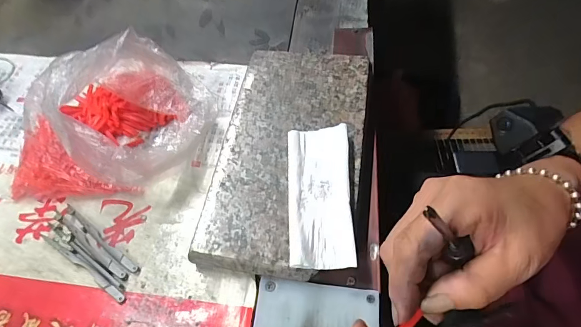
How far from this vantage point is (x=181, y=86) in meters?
0.383

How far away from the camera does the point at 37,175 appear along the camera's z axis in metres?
0.351

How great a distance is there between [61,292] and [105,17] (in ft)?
1.309

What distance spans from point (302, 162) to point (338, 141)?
3.8 cm

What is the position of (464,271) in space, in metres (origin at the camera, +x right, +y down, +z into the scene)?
(0.094, 0.058, 0.196)

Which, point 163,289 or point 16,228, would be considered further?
point 16,228

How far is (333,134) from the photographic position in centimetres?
33.6

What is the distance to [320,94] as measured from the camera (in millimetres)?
373

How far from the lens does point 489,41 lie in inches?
51.40

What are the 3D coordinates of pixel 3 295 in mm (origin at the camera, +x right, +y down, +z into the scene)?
(-248, 114, 313)

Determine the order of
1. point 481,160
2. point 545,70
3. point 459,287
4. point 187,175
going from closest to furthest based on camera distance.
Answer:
point 459,287 → point 187,175 → point 481,160 → point 545,70

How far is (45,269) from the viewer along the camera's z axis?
32.3 cm

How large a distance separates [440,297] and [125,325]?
239 millimetres

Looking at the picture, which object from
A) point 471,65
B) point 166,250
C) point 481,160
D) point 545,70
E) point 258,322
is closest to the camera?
point 258,322

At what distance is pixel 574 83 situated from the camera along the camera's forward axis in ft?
4.806

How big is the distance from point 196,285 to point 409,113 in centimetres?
130.9

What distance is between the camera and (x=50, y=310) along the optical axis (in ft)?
0.992

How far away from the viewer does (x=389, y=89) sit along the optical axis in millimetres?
1332

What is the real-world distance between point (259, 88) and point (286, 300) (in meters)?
0.217

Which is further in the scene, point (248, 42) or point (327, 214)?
point (248, 42)

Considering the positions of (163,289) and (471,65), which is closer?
(163,289)

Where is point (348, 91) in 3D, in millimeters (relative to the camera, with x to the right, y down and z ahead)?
(60, -74, 374)

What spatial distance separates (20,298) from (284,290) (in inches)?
8.94
